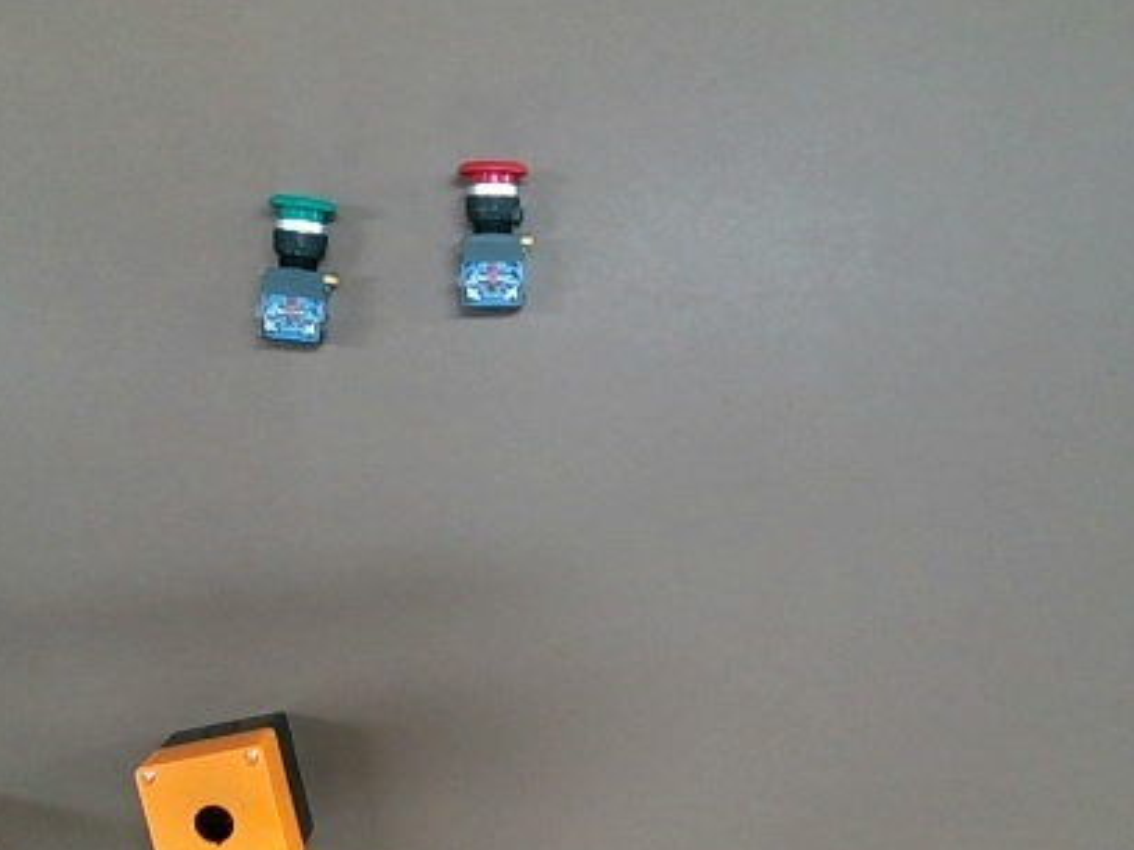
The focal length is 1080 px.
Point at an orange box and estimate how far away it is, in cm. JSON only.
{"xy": [223, 798], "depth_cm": 58.7}
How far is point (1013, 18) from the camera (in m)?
0.586
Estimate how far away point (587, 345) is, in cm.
61.3
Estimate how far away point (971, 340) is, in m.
0.613
